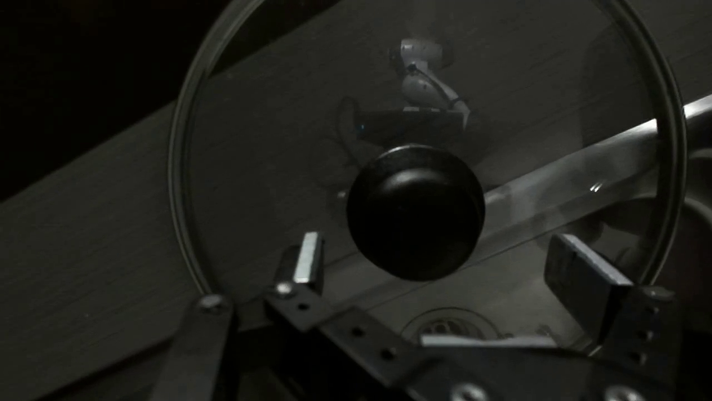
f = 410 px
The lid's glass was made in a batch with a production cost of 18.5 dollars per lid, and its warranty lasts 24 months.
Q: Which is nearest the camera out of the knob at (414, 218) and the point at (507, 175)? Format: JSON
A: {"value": "knob at (414, 218)"}
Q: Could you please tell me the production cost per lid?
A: 18.5 dollars
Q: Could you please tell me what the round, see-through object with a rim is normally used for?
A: Covering a pot or pan
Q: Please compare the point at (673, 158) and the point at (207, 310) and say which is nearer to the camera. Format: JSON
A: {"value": "point at (207, 310)"}
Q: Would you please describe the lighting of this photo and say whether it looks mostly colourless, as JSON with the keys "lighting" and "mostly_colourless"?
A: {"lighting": "dim", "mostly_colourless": true}
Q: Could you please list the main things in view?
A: Glass lid, gripper, counter, sink, reflected robot arm
